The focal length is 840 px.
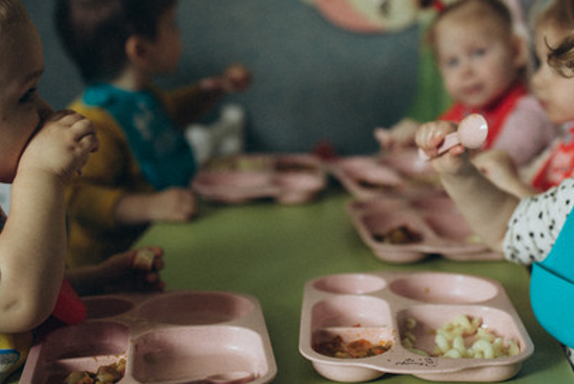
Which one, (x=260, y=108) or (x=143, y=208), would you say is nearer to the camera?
(x=143, y=208)

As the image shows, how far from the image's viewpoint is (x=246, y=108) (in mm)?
2495

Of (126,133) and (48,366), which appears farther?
(126,133)

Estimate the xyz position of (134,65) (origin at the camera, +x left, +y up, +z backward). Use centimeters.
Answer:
(32, 27, -179)

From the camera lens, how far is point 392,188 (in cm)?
175

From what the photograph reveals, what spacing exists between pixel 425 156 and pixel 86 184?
75 cm

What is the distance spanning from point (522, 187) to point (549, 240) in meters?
0.22

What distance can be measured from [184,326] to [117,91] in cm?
89

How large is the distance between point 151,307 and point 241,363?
18 centimetres

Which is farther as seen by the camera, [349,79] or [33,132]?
[349,79]

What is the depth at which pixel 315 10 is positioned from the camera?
2.40m

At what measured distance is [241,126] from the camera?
248 centimetres

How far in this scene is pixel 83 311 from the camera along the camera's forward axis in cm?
102

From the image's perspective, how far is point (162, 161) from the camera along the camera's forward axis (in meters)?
1.75

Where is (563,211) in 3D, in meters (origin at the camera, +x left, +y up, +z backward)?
(-0.34, -0.02, -1.03)

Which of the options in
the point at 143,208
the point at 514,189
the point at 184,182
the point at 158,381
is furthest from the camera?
the point at 184,182

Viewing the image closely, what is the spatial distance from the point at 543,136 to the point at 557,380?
37.5 inches

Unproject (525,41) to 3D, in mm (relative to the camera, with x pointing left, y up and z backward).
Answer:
(-517, 326, -1773)

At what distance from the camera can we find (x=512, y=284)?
1.14 m

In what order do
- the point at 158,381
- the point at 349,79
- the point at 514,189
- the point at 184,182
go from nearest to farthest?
the point at 158,381 → the point at 514,189 → the point at 184,182 → the point at 349,79

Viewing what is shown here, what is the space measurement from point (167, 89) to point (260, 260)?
1.30 meters

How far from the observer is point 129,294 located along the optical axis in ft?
3.65

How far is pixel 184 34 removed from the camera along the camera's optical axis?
2440 mm
